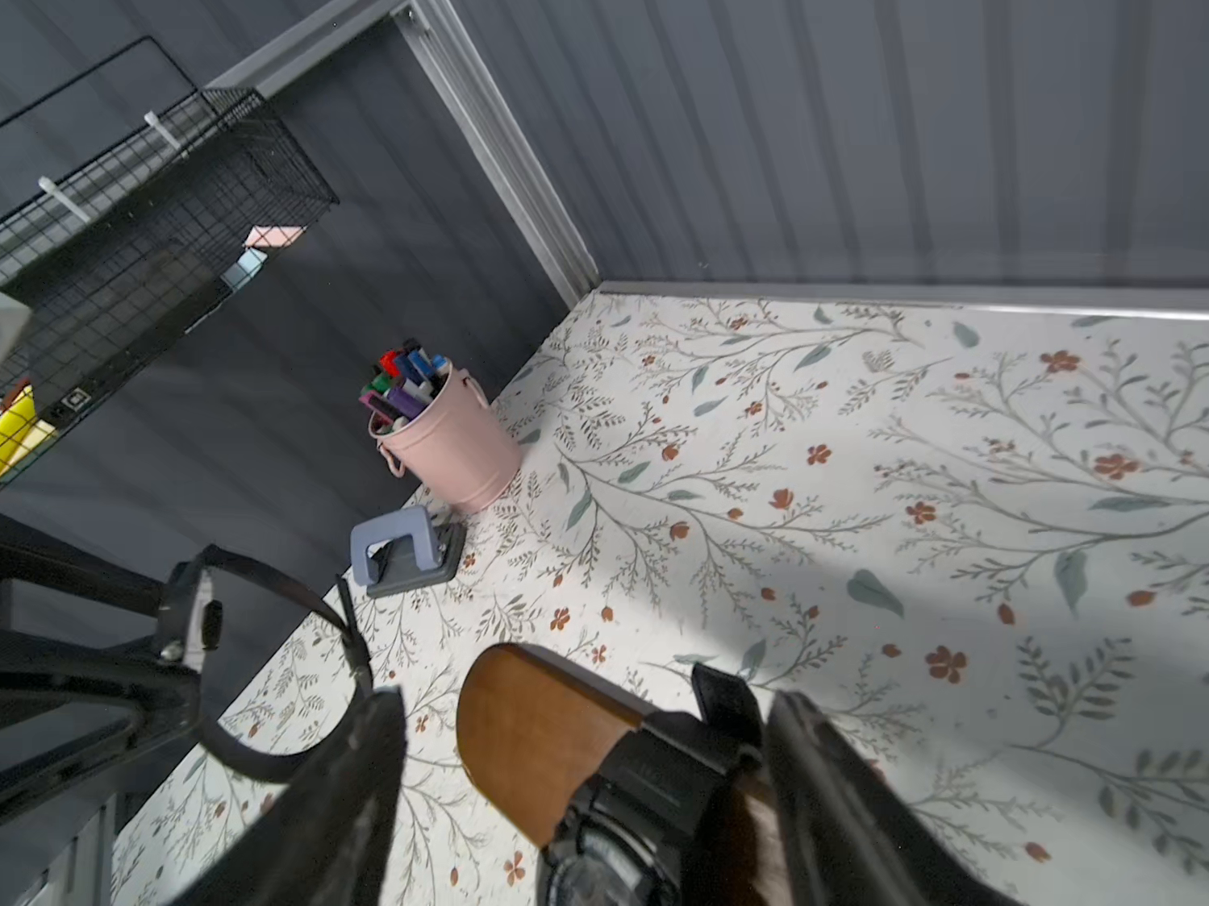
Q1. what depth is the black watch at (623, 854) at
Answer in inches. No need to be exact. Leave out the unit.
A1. 5

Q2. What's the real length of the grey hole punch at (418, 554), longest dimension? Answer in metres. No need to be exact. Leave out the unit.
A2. 0.11

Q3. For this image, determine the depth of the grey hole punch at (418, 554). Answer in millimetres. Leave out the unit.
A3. 477

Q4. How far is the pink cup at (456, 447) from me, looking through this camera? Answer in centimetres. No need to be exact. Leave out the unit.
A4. 49

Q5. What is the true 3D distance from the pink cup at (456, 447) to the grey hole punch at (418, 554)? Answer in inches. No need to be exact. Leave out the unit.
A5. 4

